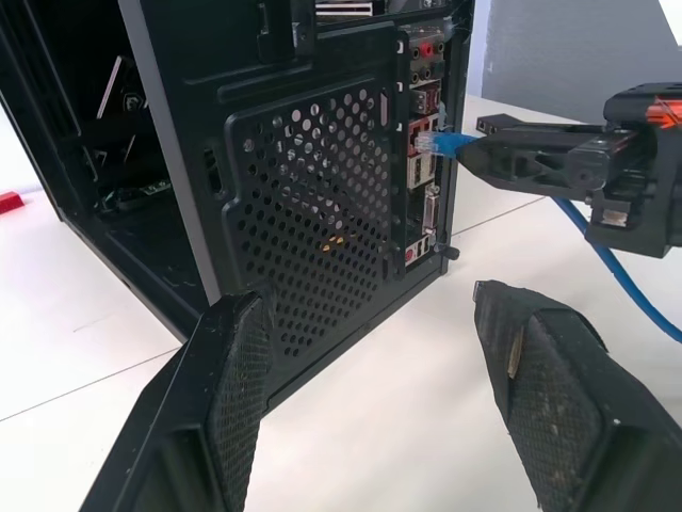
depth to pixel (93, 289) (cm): 34.5
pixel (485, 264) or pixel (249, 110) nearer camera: pixel (249, 110)
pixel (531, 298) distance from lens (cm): 8.4
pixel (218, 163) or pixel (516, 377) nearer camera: pixel (516, 377)
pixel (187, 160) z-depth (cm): 15.3
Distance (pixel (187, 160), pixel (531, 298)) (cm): 12.5
